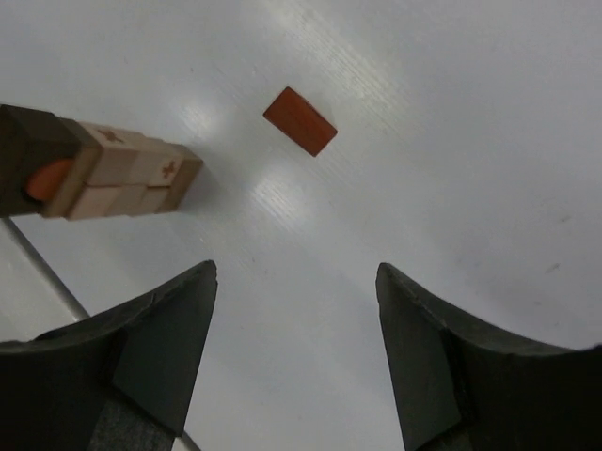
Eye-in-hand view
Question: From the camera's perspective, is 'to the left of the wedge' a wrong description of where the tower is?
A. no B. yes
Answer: A

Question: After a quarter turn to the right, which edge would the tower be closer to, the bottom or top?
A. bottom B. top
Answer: B

